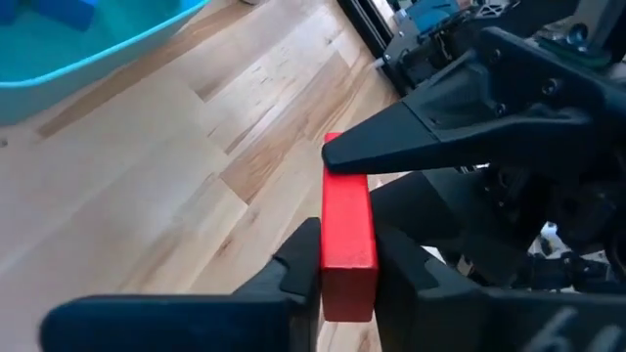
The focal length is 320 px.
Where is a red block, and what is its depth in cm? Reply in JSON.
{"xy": [347, 235], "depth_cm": 8.4}
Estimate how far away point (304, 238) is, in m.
0.09
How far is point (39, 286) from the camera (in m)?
0.18
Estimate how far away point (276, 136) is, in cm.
32.9
